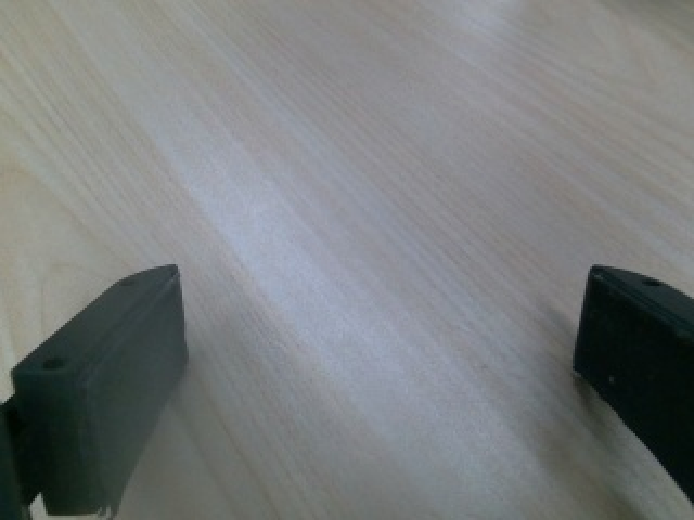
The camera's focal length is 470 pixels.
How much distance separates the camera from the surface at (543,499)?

89 millimeters

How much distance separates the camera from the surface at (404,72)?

145 millimeters

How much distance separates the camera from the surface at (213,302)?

109 millimeters

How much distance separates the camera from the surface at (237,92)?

141 millimeters

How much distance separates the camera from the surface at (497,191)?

124 millimeters

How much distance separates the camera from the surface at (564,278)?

111 millimeters

